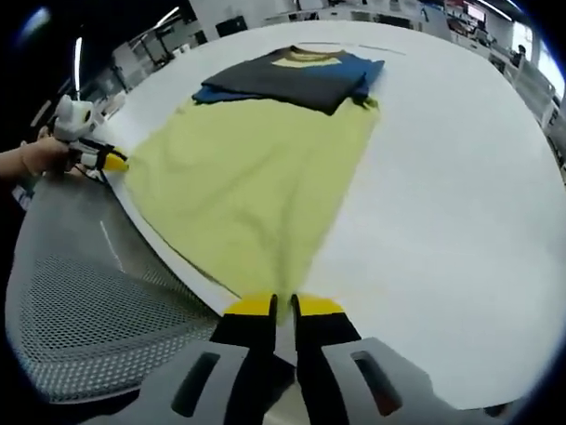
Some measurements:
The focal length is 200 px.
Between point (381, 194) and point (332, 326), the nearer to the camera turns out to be point (332, 326).
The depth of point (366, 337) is 96 mm.
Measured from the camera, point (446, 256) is 103 mm away.
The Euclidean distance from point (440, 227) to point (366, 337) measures 96 mm.
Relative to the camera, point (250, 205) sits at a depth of 161 mm.
